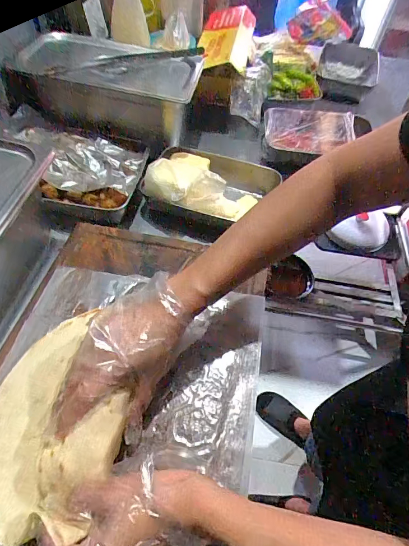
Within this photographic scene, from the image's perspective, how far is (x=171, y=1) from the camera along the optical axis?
3.077 ft

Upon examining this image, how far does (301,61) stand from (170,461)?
3.026 feet

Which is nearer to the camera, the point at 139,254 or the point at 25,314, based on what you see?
the point at 25,314

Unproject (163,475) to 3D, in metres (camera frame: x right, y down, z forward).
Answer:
(-0.033, 0.163, 0.270)

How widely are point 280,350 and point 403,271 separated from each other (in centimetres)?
55.9

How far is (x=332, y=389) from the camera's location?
124.3cm

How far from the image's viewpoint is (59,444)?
0.305 m

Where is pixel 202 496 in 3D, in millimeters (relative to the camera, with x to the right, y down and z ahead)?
(-2, 174, 260)

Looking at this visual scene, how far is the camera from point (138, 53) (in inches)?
25.25

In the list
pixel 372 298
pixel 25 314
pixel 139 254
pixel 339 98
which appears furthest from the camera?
pixel 372 298

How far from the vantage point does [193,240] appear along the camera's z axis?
580 mm

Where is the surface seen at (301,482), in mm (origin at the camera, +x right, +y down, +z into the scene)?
(306, 658, 1051)

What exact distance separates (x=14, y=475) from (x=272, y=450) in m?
0.973

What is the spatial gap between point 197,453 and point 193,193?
0.365 metres

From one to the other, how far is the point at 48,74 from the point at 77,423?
55.6 centimetres

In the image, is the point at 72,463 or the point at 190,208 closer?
the point at 72,463

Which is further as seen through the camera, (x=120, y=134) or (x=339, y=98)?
(x=339, y=98)

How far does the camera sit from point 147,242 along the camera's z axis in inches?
20.16

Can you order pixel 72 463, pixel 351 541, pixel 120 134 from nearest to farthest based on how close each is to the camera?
pixel 351 541 → pixel 72 463 → pixel 120 134

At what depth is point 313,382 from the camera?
4.147 ft

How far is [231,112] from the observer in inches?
28.40

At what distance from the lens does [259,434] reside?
113.3cm

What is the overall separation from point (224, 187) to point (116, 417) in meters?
0.380
